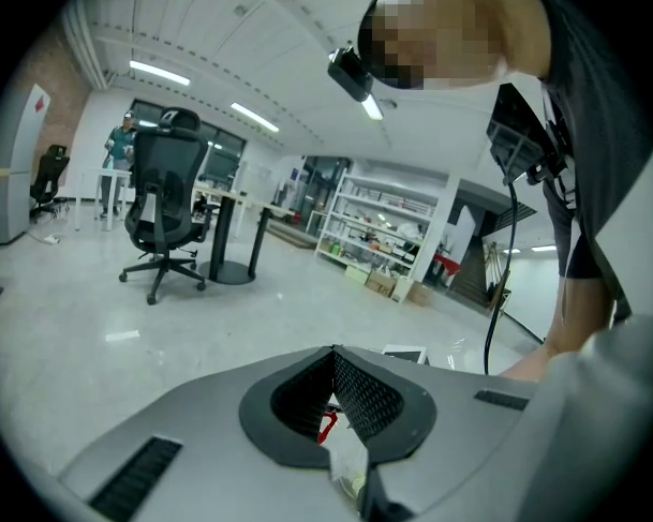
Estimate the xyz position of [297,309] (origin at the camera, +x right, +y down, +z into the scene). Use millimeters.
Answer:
(-244, 407, 1317)

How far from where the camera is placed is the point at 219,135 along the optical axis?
139.53 inches

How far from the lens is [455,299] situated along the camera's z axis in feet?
8.748

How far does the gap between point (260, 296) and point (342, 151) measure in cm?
416.0

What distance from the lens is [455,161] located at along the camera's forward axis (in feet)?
7.980

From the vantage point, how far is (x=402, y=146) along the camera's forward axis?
2.861 meters

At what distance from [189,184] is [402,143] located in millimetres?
3707

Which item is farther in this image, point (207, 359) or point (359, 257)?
point (359, 257)

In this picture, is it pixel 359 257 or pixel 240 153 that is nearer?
pixel 359 257

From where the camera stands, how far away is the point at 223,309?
971 millimetres

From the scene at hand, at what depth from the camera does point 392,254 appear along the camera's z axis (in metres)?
2.665

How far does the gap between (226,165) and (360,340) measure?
223.74 inches

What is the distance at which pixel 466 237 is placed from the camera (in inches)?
148.29

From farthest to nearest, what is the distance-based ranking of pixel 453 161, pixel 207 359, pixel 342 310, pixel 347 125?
pixel 347 125 → pixel 453 161 → pixel 342 310 → pixel 207 359

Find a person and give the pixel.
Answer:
[122,151]

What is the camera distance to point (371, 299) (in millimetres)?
2123

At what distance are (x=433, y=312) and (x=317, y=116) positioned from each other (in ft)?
14.744

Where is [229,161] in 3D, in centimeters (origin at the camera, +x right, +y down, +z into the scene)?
(-296.5, -309.5, 412.0)
